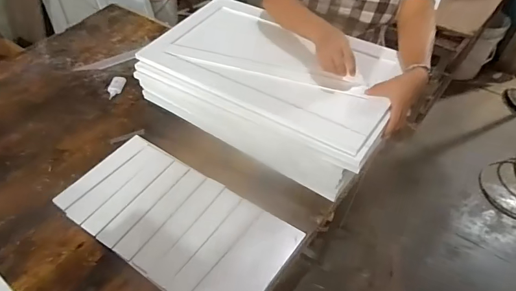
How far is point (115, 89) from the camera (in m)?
1.194
